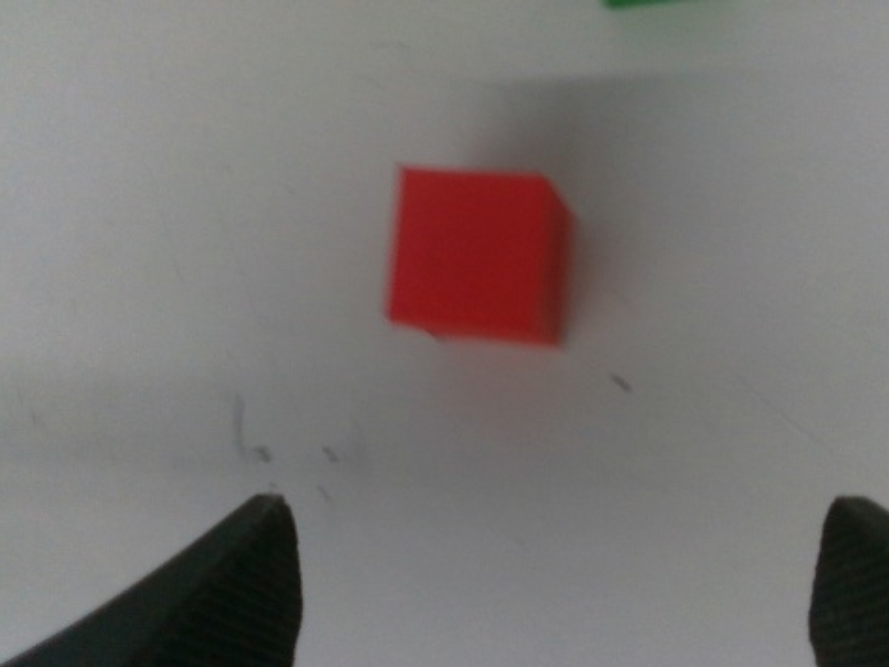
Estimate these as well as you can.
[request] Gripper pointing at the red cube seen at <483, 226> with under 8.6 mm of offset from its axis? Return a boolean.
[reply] False
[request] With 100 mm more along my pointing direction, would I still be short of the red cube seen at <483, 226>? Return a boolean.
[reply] True
